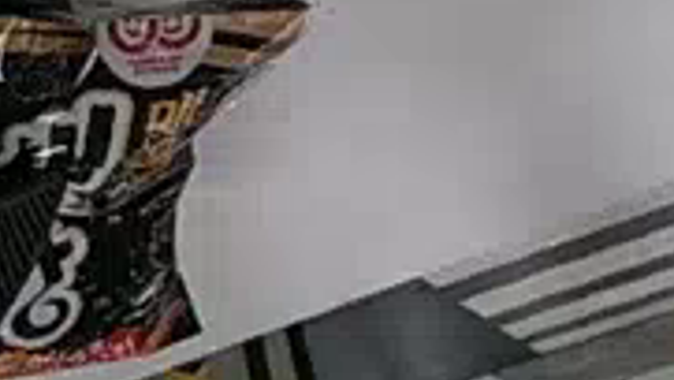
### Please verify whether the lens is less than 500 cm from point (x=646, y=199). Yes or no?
yes

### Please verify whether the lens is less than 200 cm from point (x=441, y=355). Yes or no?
no

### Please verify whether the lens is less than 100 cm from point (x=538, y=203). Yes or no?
yes

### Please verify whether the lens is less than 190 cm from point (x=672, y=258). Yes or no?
no

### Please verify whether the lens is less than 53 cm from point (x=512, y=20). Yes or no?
yes

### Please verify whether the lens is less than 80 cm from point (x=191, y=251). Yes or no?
yes

